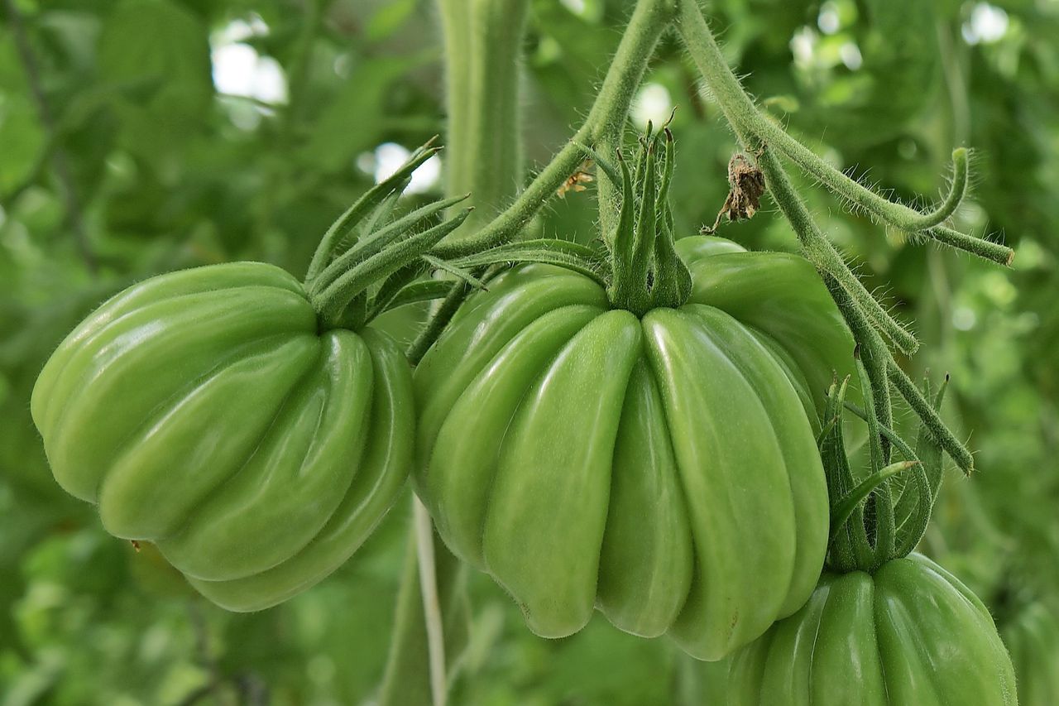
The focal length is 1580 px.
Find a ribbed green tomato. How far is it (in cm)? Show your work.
Location: (638, 444)
Opposite edges: (419, 450), (812, 441)
Size in the image = √((812 - 419)² + (450 - 441)²) = 393 px
True size ≈ 8.4 cm
Distance from the camera = focal length · true size / size in the image = 1580 · 8.4 / 393 = 33.8 cm
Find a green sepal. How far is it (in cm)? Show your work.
Location: (666, 244)
Opposite edges: (666, 127), (670, 305)
Size in the image = √((670 - 666)² + (305 - 127)²) = 178 px
True size ≈ 4.0 cm
Distance from the camera = focal length · true size / size in the image = 1580 · 4.0 / 178 = 35.5 cm
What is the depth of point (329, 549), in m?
0.362
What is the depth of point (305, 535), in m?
0.352
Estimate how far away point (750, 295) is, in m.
0.363
